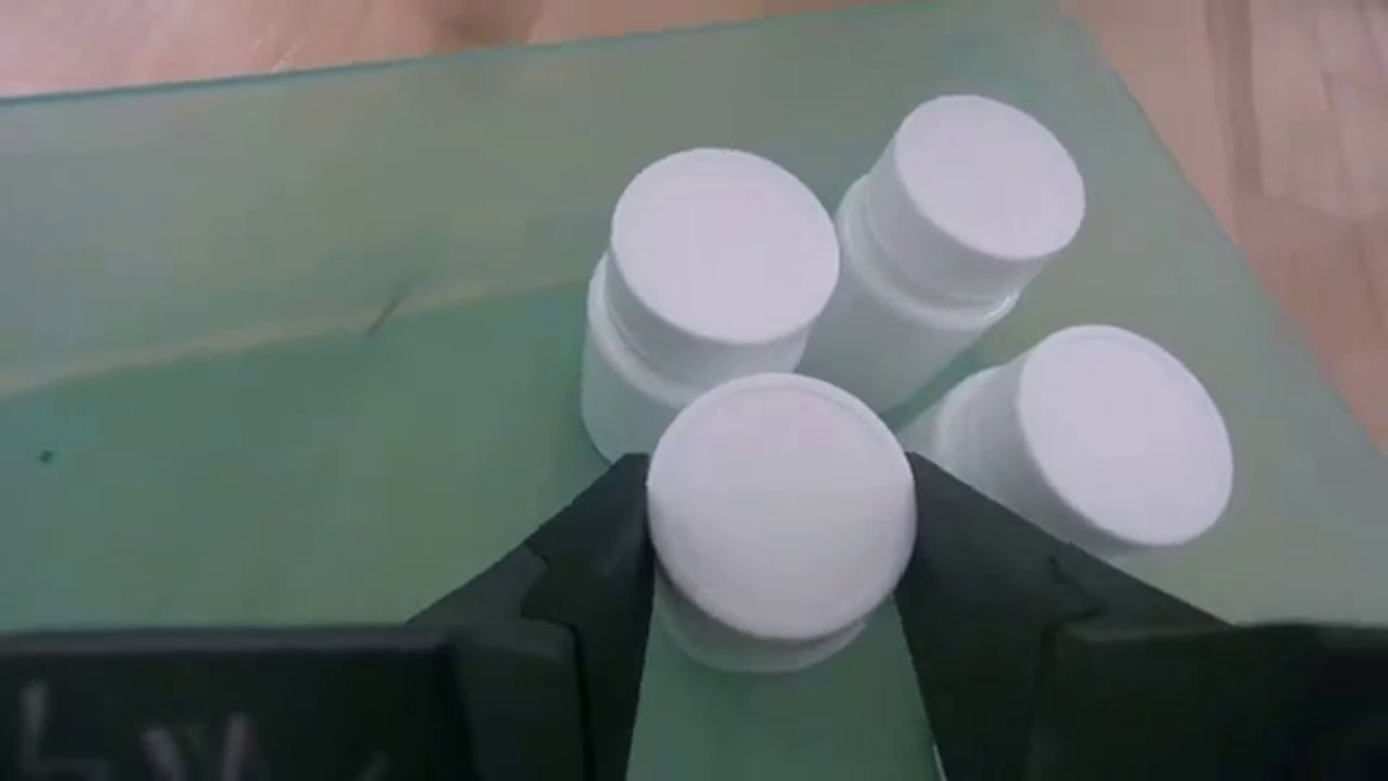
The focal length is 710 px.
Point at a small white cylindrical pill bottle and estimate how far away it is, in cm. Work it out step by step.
Location: (779, 517)
Endpoints: (773, 373), (792, 670)
Span in pixels = √((792 − 773)² + (670 − 373)²) = 298 px
True span ≈ 4.1 cm
Depth = focal length × true span ÷ span in pixels = 710 × 4.1 ÷ 298 = 9.8 cm
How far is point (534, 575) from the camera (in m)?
0.07
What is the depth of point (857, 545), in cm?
9.2
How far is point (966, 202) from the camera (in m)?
0.12
